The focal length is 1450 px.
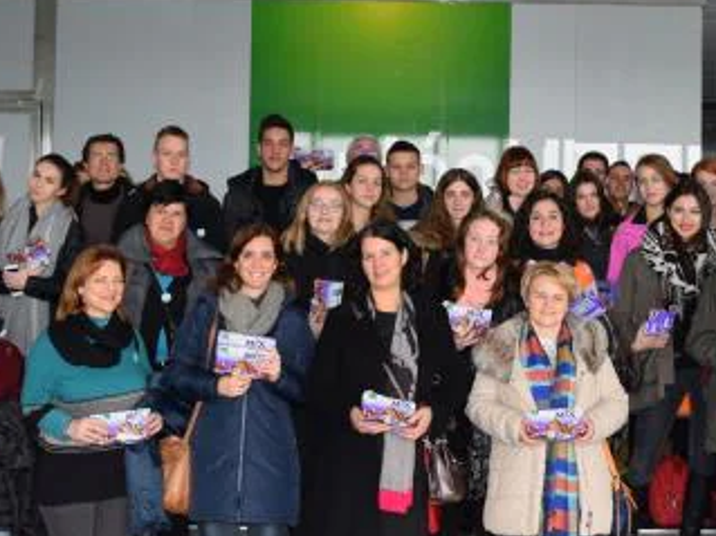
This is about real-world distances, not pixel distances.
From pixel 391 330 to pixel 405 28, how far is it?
595cm

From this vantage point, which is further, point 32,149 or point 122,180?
point 32,149

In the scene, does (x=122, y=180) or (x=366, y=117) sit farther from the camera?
(x=366, y=117)

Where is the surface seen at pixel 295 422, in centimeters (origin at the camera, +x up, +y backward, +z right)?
(-58, -545, -23)

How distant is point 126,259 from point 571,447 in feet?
6.39

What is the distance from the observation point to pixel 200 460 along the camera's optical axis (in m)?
5.31

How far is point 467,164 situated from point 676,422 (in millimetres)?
4595

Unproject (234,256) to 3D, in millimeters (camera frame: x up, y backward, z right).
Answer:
(42, -5299, -444)

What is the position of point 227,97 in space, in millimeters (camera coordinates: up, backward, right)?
(1281, -10924, -969)

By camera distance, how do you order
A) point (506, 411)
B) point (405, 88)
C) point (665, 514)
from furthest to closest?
point (405, 88)
point (665, 514)
point (506, 411)

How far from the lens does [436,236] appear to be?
5940mm

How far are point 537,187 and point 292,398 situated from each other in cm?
198

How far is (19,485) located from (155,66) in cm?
613

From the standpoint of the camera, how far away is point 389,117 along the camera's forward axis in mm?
10931

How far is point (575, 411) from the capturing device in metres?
5.09

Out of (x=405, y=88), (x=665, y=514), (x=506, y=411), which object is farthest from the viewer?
(x=405, y=88)

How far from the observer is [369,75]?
35.6 feet

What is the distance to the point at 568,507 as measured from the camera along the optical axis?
200 inches

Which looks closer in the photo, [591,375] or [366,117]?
[591,375]

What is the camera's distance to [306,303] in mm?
5532

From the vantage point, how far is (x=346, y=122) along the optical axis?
36.0 feet

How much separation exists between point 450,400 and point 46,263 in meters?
2.24

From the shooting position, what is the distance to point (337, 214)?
18.8 feet
